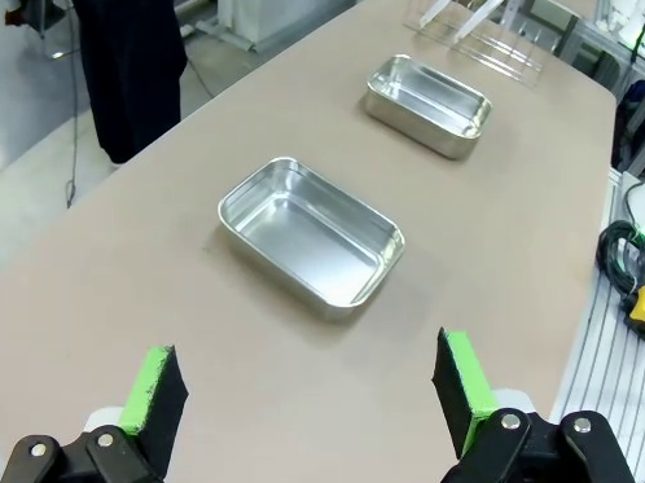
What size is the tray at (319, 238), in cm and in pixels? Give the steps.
Physical size ~ 18.7 cm
Edge pixels: (246, 180), (378, 284)
Apparent size = sqrt((378 - 246)**2 + (284 - 180)**2) = 168 px
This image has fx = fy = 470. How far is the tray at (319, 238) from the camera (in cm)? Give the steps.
Depth = focal length * physical size / apparent size = 470 * 18.7 / 168 = 52.3 cm
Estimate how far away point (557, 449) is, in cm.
8.5
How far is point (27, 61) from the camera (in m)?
2.051
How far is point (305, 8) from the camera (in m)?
2.379
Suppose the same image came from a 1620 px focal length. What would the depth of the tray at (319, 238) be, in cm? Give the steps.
Depth = focal length * physical size / apparent size = 1620 * 18.7 / 168 = 180.3 cm
